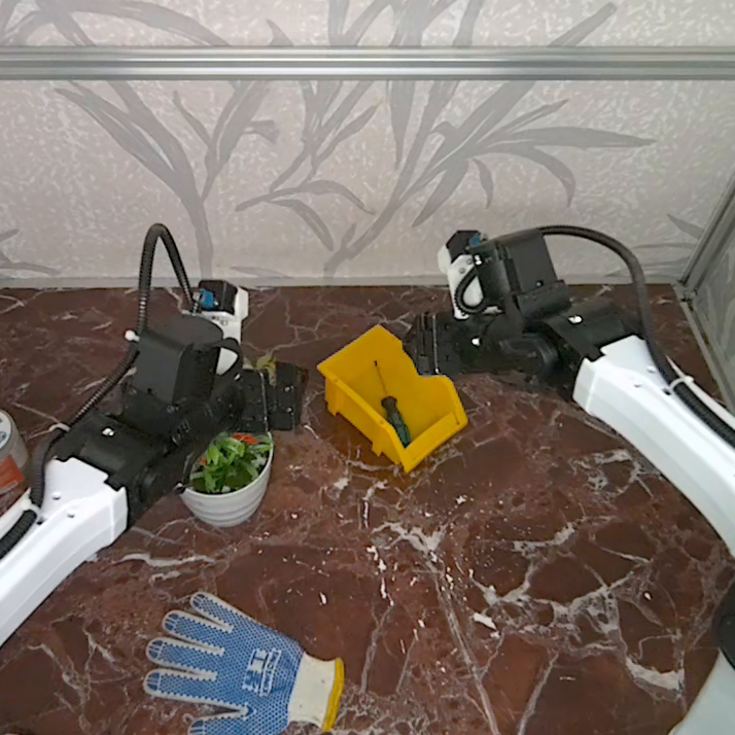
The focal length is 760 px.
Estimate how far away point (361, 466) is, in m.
1.02
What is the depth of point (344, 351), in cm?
105.6
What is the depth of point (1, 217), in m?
1.17
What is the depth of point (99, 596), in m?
0.91
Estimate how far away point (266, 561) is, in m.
0.94
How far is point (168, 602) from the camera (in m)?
0.91
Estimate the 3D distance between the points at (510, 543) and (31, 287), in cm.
83.6
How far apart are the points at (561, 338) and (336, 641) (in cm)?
47.1
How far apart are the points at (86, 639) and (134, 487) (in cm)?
40.6
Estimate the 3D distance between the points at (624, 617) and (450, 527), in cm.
22.3
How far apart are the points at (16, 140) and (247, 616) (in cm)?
71.7
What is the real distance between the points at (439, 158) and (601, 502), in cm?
52.9
